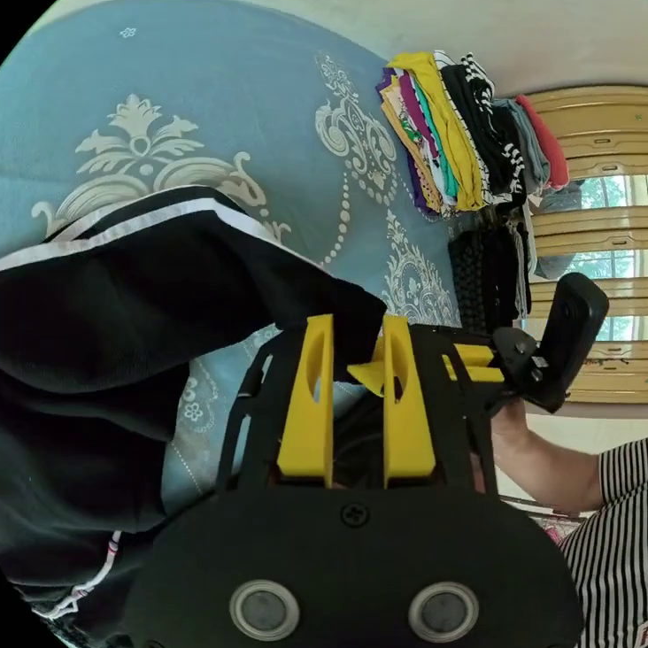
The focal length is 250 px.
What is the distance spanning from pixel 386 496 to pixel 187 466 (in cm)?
34.2

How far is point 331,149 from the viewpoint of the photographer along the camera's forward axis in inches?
17.84

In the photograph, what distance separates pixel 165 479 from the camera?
257 millimetres

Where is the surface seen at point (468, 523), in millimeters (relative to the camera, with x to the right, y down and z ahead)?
(32, 46, 39)

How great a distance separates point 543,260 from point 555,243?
0.190 m

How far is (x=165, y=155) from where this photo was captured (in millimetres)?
255

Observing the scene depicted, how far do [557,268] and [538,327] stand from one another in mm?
519

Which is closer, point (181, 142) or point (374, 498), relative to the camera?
point (374, 498)

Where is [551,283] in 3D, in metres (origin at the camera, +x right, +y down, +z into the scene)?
(1.689, -0.316, 1.351)

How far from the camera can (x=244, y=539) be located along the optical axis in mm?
43

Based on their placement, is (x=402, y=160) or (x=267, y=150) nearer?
(x=267, y=150)

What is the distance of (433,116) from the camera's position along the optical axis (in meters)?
0.490

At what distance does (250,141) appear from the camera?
0.336 meters

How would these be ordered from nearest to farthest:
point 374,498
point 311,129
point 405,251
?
point 374,498
point 311,129
point 405,251

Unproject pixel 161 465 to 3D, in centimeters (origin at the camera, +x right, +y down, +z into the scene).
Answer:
(-21.3, 17.6, 25.1)

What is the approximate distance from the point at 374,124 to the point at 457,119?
229 mm

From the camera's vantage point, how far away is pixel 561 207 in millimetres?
1062

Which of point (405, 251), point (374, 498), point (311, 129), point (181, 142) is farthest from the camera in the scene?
point (405, 251)

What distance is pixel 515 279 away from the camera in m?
0.800

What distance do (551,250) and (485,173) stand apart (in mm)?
1389

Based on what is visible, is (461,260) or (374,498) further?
(461,260)

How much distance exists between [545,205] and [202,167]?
1.980 metres

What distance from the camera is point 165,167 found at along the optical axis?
0.258 m
